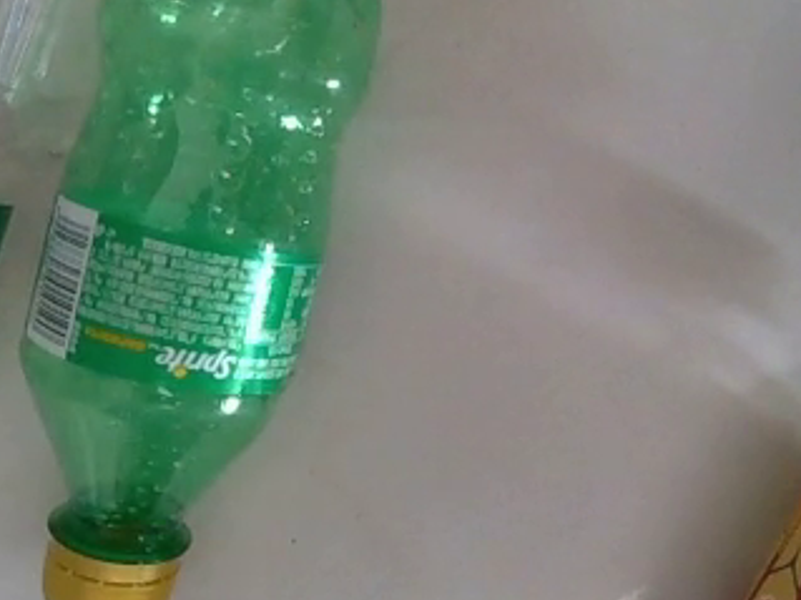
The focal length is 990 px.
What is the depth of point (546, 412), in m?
0.255
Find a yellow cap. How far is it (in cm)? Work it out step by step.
Location: (94, 593)
Edge pixels: (44, 579), (170, 599)
Size in the image = √((170 - 44)² + (599 - 579)²) = 128 px
Physical size ≈ 2.8 cm
Distance from the camera = focal length · physical size / size in the image = 990 · 2.8 / 128 = 21.7 cm
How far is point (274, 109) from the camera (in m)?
0.205
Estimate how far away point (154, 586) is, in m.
0.220
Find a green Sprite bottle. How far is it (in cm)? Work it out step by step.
Location: (179, 272)
Edge pixels: (49, 237), (309, 303)
Size in the image = √((309 - 49)² + (303 - 237)²) = 268 px
Physical size ≈ 5.6 cm
Distance from the camera = focal length · physical size / size in the image = 990 · 5.6 / 268 = 20.7 cm
